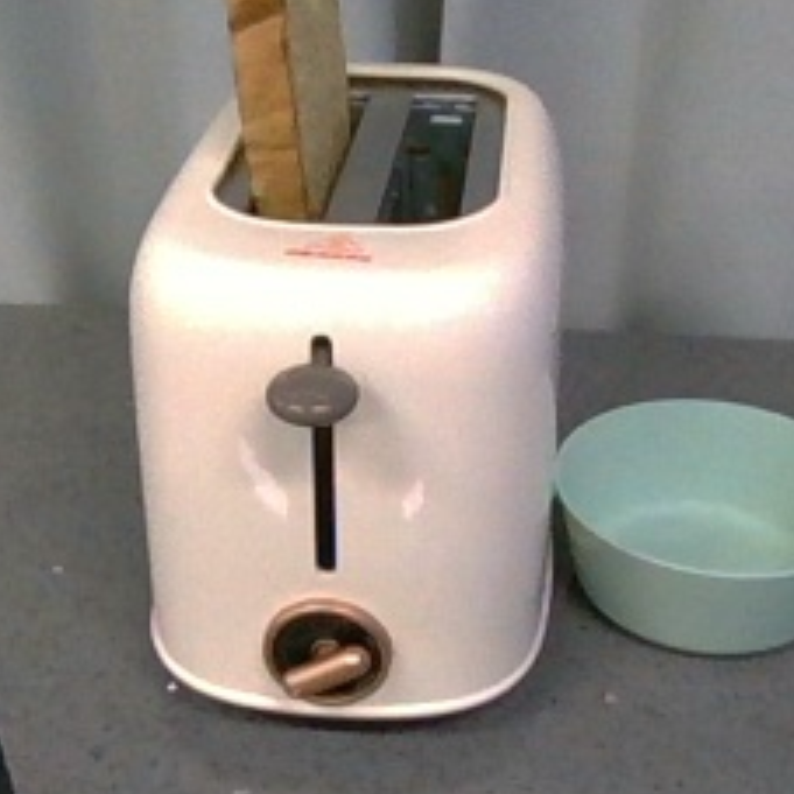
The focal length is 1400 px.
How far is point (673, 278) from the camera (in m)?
0.715
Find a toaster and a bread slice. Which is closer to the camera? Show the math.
Toaster: at (341, 372), depth ≈ 36.9 cm
Bread slice: at (285, 33), depth ≈ 42.0 cm
Comparison: 36.9 < 42.0
Answer: toaster
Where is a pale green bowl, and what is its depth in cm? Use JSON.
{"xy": [722, 522], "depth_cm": 56.9}
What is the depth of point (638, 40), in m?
0.645
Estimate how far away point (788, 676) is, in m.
0.491
